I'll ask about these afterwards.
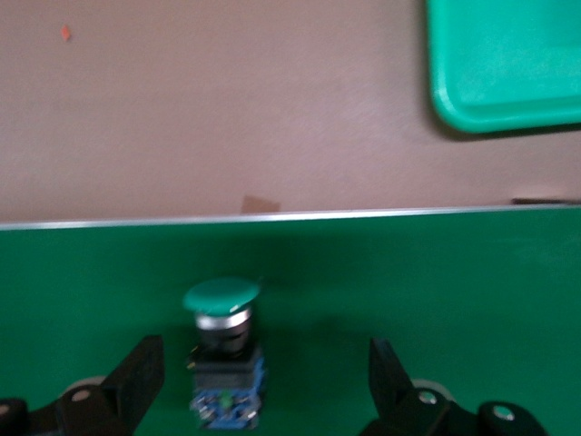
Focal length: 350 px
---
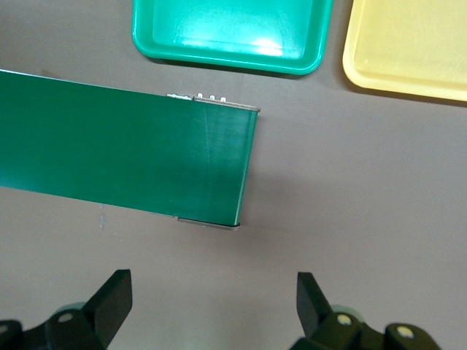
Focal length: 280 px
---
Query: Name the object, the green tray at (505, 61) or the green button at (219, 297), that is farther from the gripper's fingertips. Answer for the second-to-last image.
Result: green tray
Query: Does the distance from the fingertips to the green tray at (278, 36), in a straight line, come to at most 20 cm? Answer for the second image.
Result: no
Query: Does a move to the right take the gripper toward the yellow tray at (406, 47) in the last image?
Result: yes
